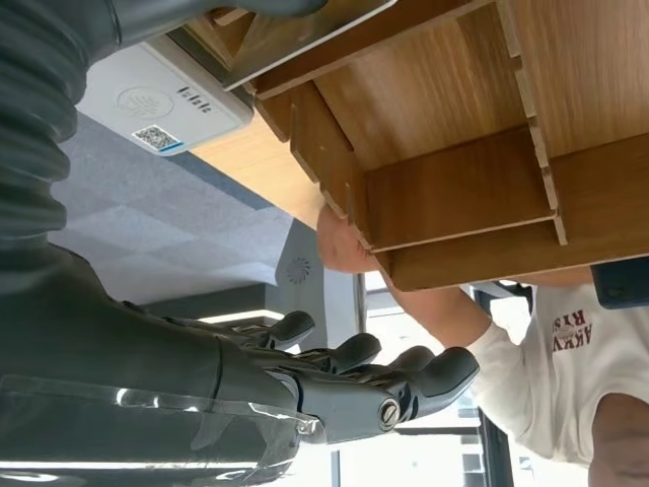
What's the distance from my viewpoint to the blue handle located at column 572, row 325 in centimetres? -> I'd need a view that shows the blue handle, and this one doesn't.
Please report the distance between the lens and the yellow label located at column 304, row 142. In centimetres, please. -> I don't see any yellow label in this image.
